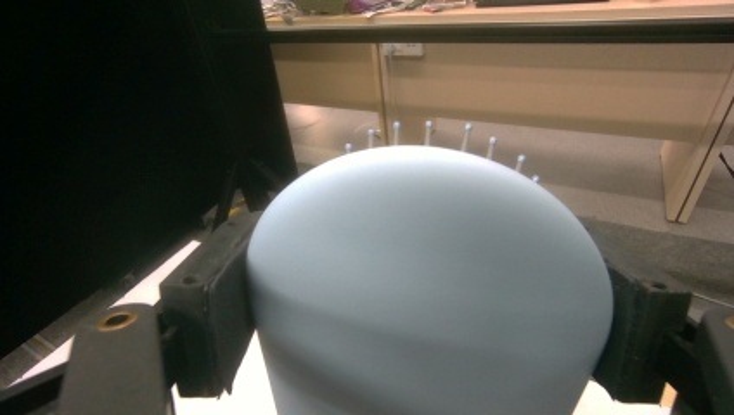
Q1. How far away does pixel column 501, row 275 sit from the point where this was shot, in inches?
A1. 2.6 in from the camera.

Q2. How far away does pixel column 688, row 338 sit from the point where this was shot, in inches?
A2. 2.7 in from the camera.

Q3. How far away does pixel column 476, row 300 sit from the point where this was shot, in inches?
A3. 2.6 in from the camera.

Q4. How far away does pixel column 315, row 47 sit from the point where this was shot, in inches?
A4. 70.3 in from the camera.

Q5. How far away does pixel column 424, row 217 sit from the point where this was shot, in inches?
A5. 2.7 in from the camera.

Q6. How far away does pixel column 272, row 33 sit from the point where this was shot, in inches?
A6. 47.2 in from the camera.

